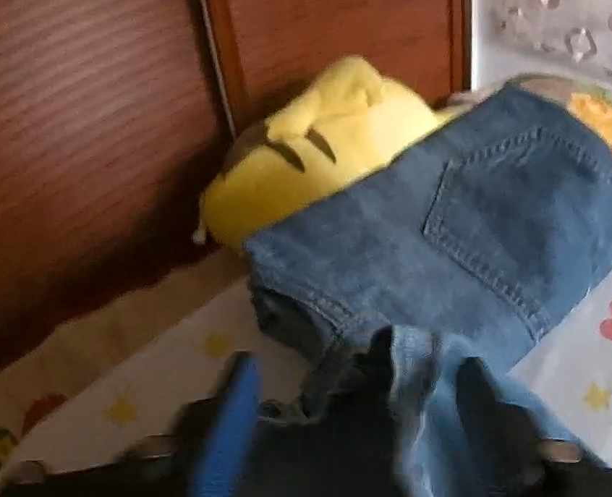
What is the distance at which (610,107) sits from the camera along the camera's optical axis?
0.966 metres

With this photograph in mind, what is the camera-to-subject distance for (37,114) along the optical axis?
57.6cm

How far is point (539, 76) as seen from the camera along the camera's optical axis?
1.137 m

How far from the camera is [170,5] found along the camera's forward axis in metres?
0.632

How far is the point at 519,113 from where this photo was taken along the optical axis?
31.1 cm

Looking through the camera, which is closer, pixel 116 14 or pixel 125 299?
pixel 116 14

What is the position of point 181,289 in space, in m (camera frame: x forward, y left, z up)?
(0.693, 0.199, -0.064)

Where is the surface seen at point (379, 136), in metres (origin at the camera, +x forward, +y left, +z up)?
(0.622, -0.104, 0.162)

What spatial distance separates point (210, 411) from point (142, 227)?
0.756 meters

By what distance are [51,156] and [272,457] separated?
632 mm

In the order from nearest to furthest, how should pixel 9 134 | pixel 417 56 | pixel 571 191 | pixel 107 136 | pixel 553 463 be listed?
pixel 553 463
pixel 571 191
pixel 9 134
pixel 107 136
pixel 417 56

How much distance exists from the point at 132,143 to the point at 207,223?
22.5 centimetres

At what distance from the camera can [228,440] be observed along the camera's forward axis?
0.300 feet

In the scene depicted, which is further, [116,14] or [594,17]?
[594,17]

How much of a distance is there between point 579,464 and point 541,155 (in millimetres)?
279

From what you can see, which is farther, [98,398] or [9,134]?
[9,134]

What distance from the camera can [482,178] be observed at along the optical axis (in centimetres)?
29.5

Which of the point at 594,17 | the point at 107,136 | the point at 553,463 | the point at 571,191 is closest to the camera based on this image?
the point at 553,463

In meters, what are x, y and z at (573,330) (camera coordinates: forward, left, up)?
(0.247, -0.171, -0.054)

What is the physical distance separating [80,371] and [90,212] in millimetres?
276

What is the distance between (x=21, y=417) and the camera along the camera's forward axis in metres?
0.532

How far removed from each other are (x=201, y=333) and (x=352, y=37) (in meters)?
0.763

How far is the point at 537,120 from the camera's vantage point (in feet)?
0.991
